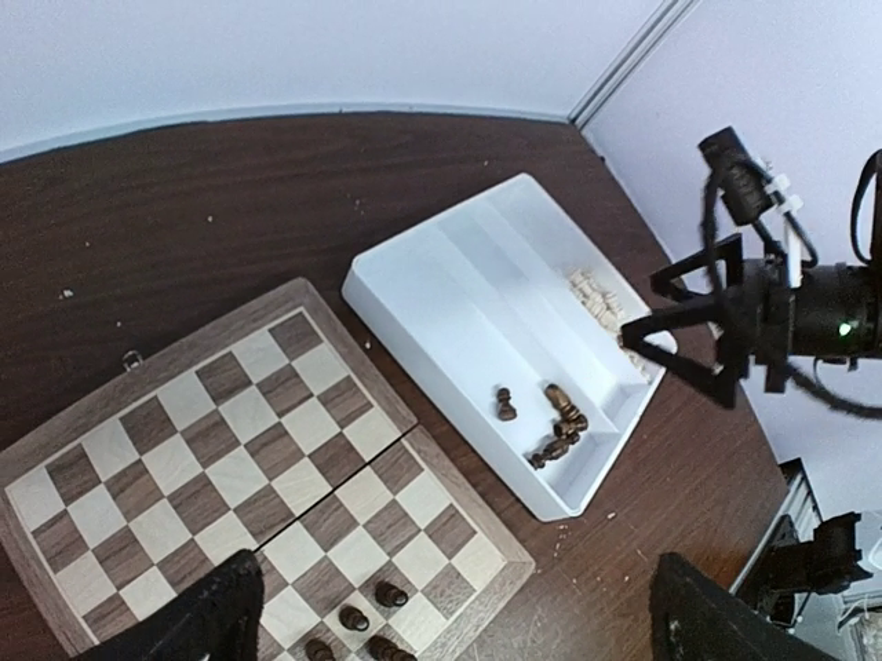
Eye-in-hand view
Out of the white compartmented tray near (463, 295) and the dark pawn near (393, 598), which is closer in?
The dark pawn.

